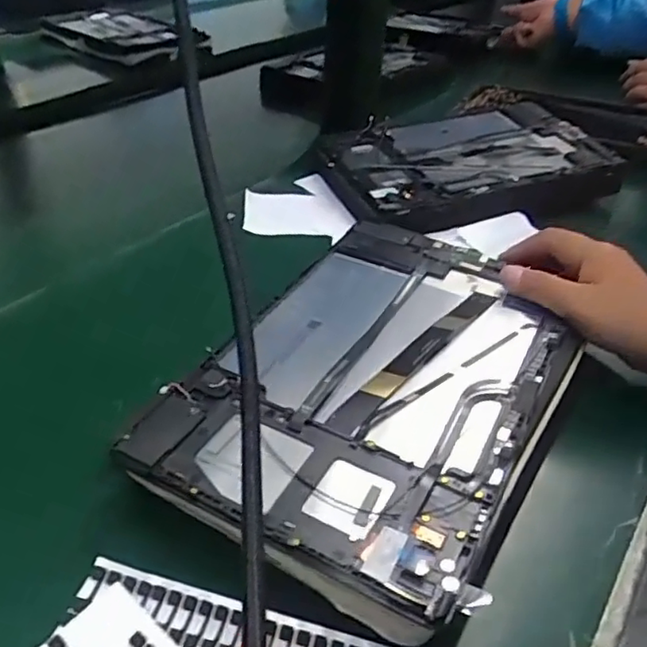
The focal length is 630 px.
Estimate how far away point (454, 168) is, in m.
0.556
